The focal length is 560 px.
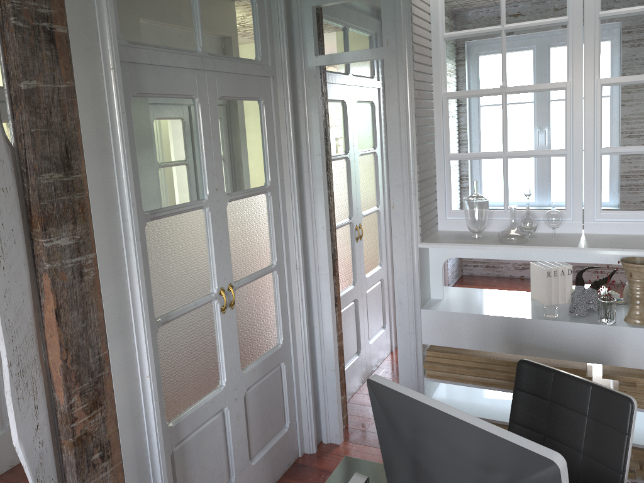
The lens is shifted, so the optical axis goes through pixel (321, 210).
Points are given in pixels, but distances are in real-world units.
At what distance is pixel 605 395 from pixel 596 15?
177 centimetres

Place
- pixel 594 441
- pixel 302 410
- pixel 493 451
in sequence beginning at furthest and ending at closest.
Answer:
pixel 302 410 > pixel 594 441 > pixel 493 451

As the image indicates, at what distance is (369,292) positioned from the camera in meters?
4.09

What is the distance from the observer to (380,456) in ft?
10.1

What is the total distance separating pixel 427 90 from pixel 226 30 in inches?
42.8

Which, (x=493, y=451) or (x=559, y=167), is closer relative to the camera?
(x=493, y=451)

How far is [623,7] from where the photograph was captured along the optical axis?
257 cm

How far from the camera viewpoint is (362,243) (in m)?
3.93

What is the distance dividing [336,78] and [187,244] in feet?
5.52

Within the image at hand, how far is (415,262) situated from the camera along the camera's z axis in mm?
2835

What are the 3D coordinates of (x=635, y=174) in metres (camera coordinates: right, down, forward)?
(1.50, -0.17, 2.66)

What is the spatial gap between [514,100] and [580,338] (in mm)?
1199

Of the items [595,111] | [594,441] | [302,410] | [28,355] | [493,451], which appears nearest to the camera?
[493,451]

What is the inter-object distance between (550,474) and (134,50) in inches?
71.0

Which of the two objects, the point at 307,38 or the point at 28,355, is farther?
the point at 307,38

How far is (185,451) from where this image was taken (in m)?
2.28

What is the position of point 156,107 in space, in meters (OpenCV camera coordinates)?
(-0.63, -0.39, 2.13)

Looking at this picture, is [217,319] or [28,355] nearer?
[28,355]

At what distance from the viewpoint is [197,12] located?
2325mm

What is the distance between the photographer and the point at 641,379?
2461 mm

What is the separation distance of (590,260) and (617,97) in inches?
30.8

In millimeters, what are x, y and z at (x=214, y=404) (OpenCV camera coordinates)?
(-469, 847, 2434)

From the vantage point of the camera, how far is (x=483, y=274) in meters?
6.48
